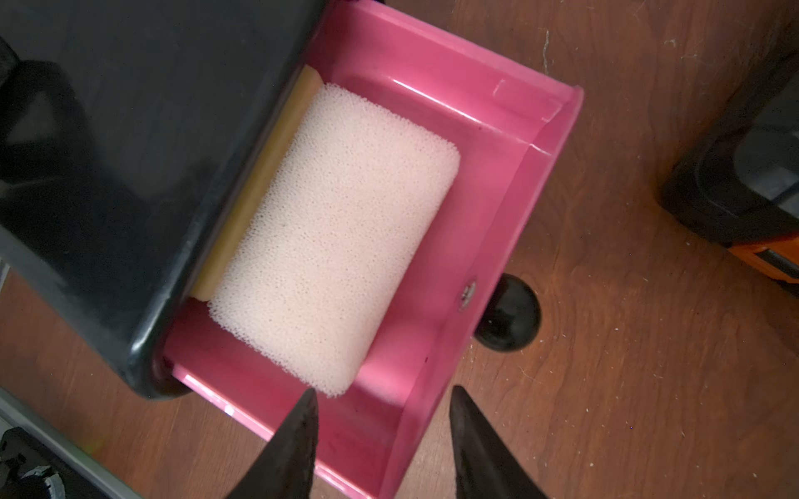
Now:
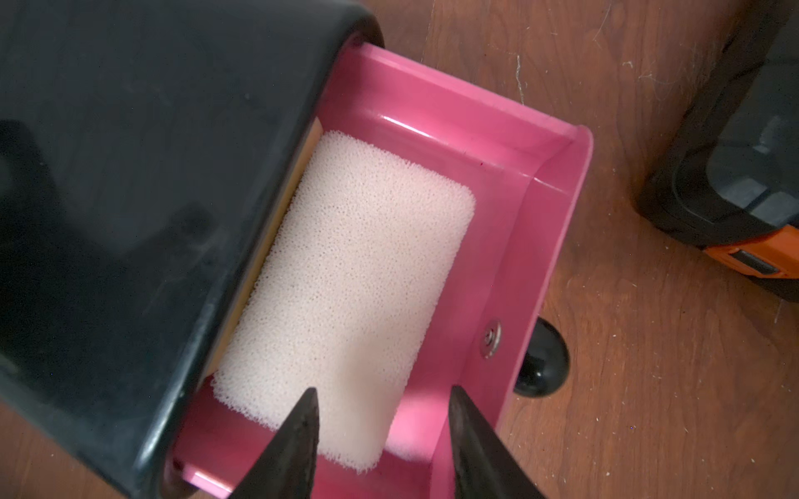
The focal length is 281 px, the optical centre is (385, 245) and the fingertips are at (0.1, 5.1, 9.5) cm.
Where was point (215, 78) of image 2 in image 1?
[218, 26]
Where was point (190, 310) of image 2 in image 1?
[181, 227]
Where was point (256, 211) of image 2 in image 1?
[242, 145]
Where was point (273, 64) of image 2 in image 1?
[269, 13]
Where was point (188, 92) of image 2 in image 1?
[195, 38]
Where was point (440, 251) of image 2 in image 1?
[421, 204]
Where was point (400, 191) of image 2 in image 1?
[388, 144]
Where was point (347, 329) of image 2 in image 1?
[328, 269]
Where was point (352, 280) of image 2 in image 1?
[337, 224]
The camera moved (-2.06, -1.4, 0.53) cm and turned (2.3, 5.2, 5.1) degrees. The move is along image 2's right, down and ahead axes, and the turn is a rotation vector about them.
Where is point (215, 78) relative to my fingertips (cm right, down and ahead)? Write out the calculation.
Same point in image 1: (218, 26)
Lens distortion: small
With the camera's turn undone = (218, 26) rotated by (-2.3, -5.2, -5.1) degrees = (168, 48)
Disparity in x = 168 − 215 = -47 px
Pixels from centre = 168 − 385 = -217 px
Depth = (focal length × move right − pixels from centre × move ahead) / disparity = (281 × (-2.06) − (-217) × 0.53) / (-47) = (-578.86 − (-115.01)) / (-47) = -463.85 / (-47) = 9.9 cm
Right of the camera ≈ -6.0 cm
Down from the camera ≈ -5.5 cm
From the fingertips = (right, down, depth) − fingertips = (-6.0, -5.5, 9.9) − (0.1, 5.1, 9.5) = (-6.1, -10.6, 0.4) cm
Would the fingertips close on that exact spot? no
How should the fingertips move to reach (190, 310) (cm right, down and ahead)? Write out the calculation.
Same point in image 1: (181, 227)
Lens distortion: small, but non-square pixels can throw off triangulation
Depth ≈ 9.5 cm
Right of the camera = (x − centre x) × depth / focal length = (190 − 385) × 9.5 / 281 = -6.6 cm
Down from the camera = (y − centre y) × depth / focal length = (310 − 245) × 9.5 / 281 = 2.2 cm
From the fingertips = (right, down, depth) − fingertips = (-6.6, 2.2, 9.5) − (0.1, 5.1, 9.5) = (-6.7, -2.9, 0.0) cm
Would the fingertips close on that exact spot? no
